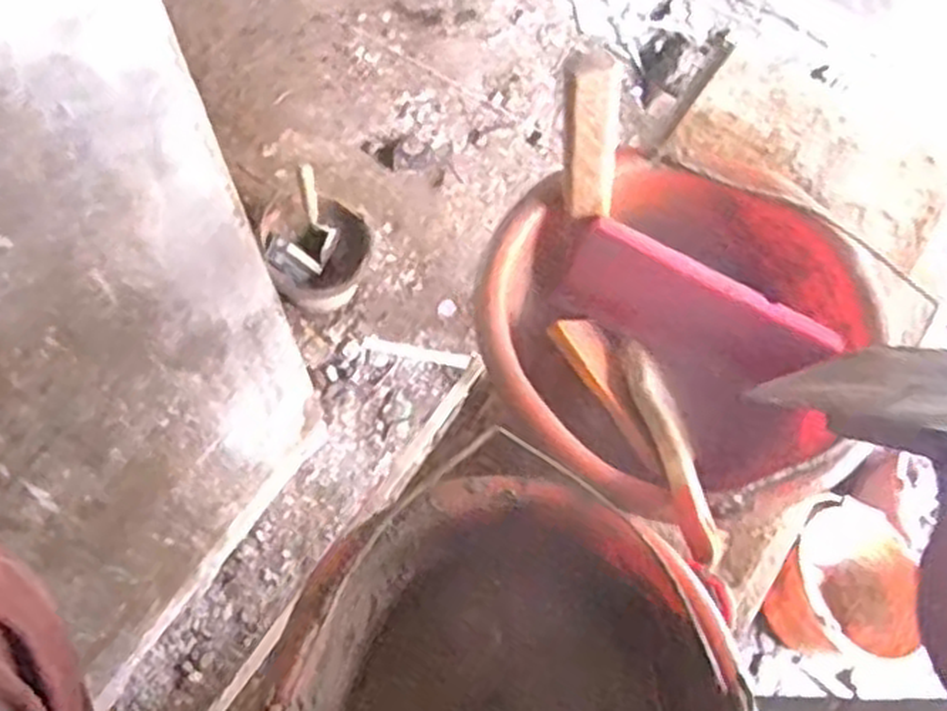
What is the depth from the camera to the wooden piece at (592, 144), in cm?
50.4
